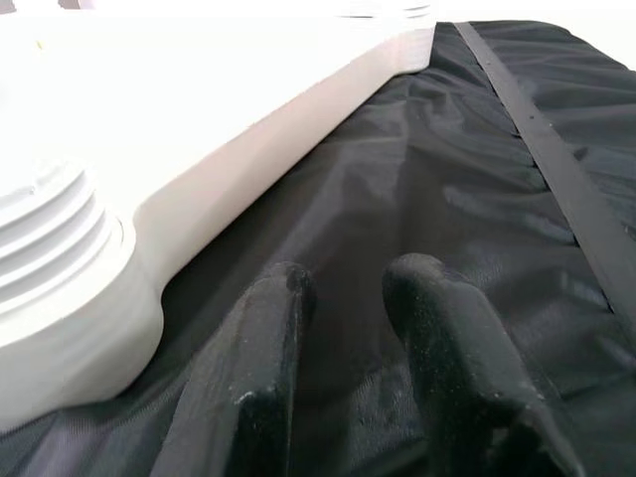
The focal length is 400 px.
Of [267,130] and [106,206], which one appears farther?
[267,130]

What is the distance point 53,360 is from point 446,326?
0.266 ft

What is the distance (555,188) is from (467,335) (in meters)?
0.14

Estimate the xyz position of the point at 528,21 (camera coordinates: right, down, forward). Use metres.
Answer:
(0.220, -0.223, 0.418)

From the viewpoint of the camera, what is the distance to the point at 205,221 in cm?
13.2

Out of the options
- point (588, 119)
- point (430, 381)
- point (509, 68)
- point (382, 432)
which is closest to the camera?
point (430, 381)

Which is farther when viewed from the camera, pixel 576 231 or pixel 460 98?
pixel 460 98

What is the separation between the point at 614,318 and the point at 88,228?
14.1 centimetres

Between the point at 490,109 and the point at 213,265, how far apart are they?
0.653ft

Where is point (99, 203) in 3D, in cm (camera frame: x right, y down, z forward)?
(-5.2, -0.7, 9.5)

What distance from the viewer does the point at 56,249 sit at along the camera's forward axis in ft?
0.30

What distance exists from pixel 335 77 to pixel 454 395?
6.00 inches

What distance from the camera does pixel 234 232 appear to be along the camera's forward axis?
142mm

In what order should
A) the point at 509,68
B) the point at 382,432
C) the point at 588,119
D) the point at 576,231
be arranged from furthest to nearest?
the point at 509,68 > the point at 588,119 > the point at 576,231 > the point at 382,432

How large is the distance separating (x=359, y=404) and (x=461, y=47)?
1.162 ft

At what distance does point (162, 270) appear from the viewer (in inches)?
4.63

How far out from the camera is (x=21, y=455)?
3.84 inches

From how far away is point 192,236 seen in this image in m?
0.13

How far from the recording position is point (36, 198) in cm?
8.4

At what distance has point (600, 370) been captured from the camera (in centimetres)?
10.2

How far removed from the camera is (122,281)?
0.09 metres

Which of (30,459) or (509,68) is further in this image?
(509,68)

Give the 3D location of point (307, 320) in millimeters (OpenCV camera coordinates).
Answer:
(-2, 18, 86)
